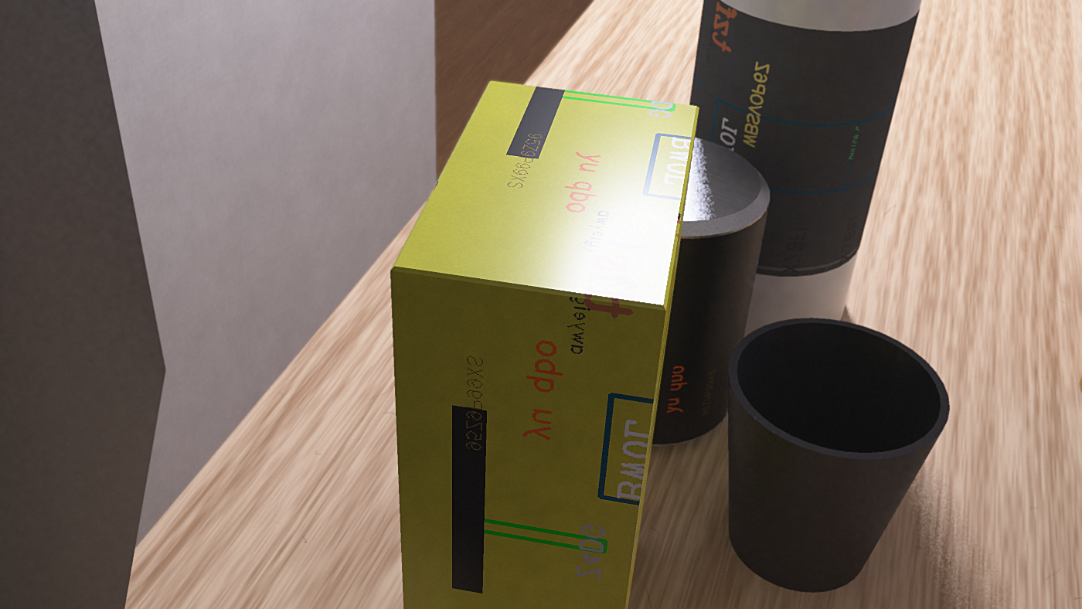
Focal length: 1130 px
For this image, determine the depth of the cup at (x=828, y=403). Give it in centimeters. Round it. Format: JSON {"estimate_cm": 43}
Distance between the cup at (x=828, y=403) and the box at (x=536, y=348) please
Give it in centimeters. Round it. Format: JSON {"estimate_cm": 21}
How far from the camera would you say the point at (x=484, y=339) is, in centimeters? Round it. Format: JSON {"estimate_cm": 26}
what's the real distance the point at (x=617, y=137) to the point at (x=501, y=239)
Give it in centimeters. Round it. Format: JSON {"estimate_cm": 6}
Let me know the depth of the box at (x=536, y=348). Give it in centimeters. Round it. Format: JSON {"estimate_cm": 25}
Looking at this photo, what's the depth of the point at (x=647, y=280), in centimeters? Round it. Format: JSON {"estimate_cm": 25}
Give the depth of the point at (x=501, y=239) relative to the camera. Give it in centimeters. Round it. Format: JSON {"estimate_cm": 26}
